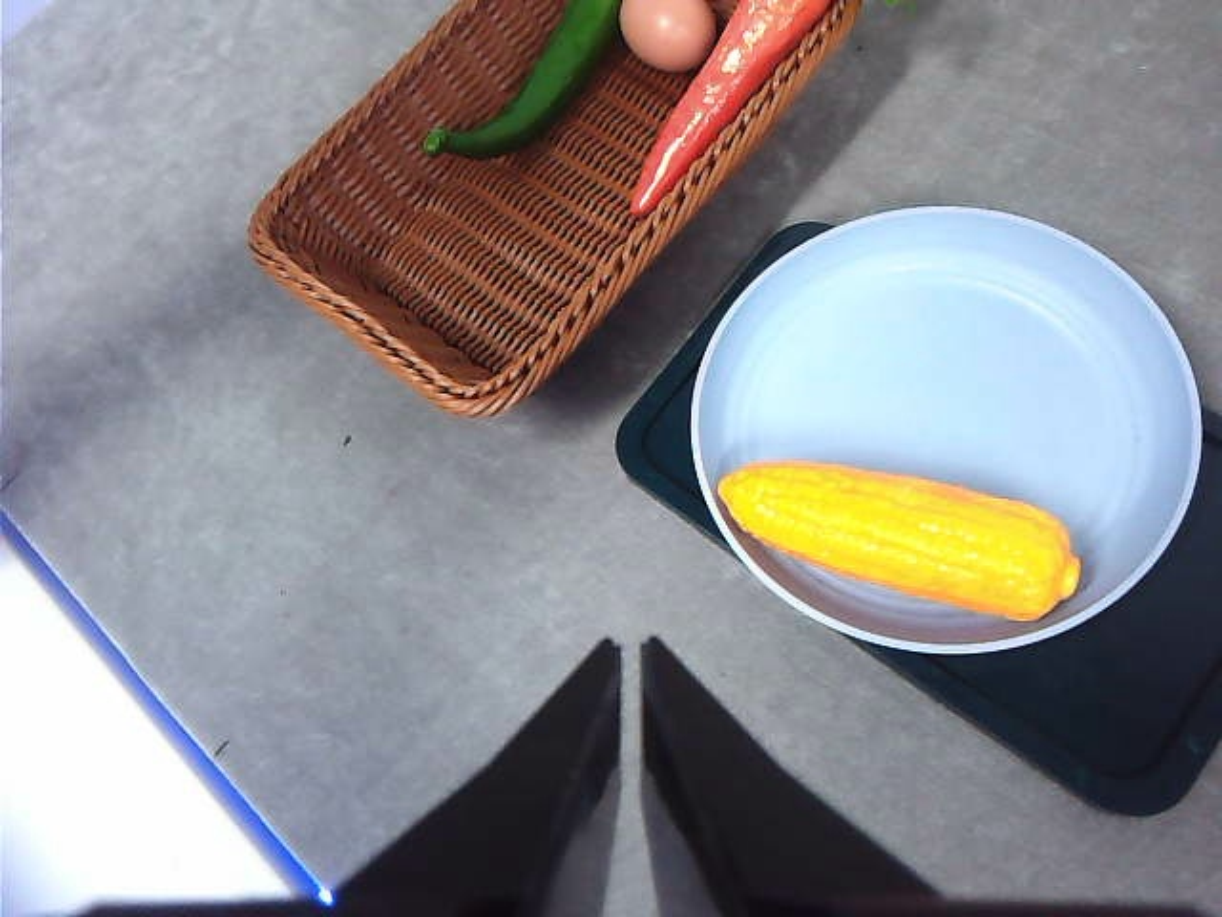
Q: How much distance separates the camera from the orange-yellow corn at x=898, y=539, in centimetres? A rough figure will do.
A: 33
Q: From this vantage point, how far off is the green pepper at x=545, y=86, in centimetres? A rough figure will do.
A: 47
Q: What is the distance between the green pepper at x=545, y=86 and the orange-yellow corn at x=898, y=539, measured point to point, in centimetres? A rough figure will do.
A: 31
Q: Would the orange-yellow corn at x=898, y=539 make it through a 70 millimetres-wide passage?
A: Yes.
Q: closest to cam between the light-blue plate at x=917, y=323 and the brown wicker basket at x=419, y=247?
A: light-blue plate
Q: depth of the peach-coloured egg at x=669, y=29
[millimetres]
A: 446
